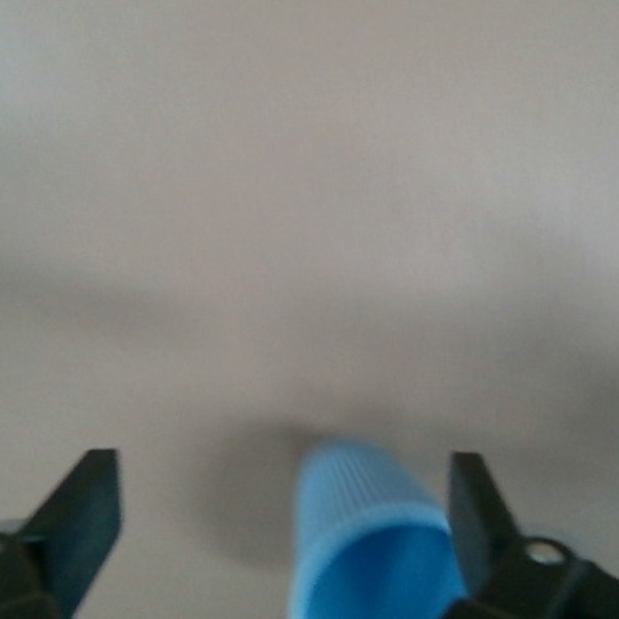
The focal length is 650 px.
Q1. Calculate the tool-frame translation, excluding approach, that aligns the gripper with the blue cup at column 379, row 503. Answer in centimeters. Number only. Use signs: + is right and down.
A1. 3.3, 4.9

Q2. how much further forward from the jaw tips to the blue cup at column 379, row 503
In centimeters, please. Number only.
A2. 9.5

